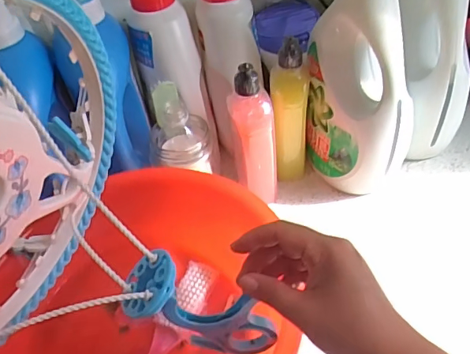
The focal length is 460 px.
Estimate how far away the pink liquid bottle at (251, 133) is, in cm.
60.8
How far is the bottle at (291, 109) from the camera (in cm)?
63.4
